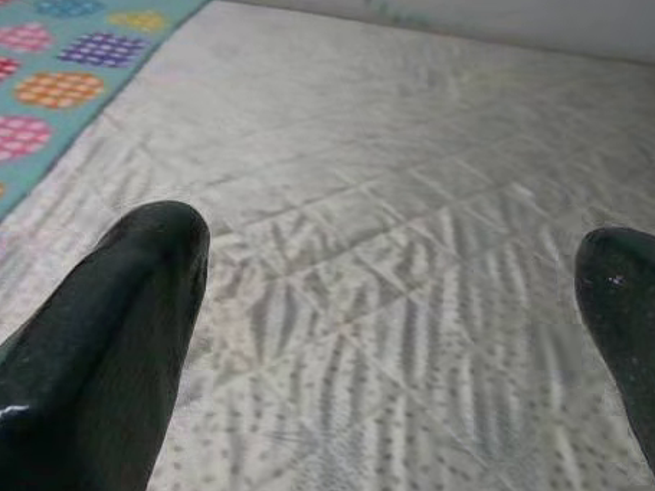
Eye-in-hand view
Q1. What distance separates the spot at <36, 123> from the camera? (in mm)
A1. 801 mm.

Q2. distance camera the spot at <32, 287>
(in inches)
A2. 22.7 in.

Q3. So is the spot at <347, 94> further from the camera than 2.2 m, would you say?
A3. Nope.

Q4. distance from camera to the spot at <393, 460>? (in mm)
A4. 469 mm.

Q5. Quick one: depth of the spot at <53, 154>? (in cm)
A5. 75.0 cm.

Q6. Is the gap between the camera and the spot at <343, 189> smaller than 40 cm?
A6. Nope.

